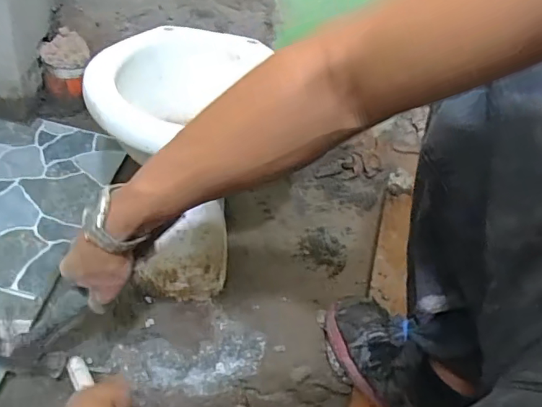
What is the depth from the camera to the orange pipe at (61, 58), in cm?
99.8
